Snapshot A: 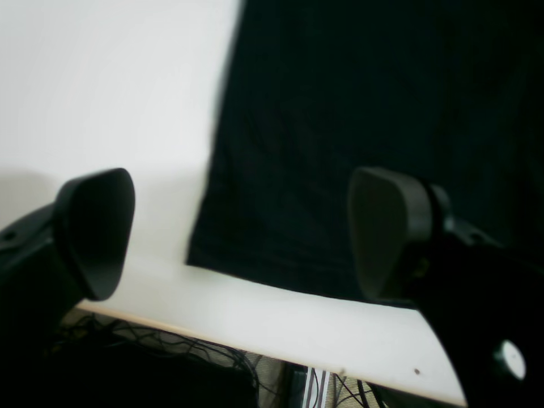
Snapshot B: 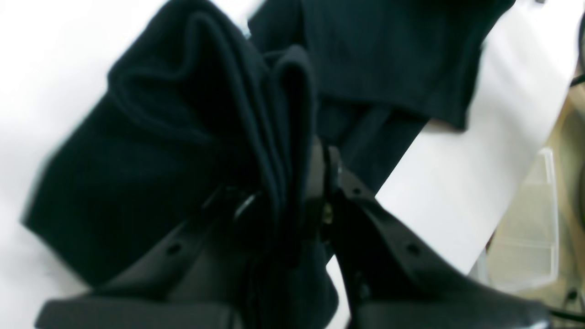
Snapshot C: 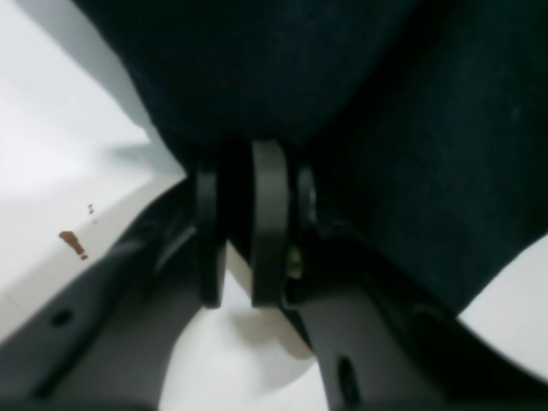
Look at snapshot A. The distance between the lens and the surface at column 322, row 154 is 6 inches.
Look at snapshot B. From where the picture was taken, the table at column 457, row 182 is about 9 inches away.
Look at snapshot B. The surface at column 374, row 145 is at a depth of 8 inches.
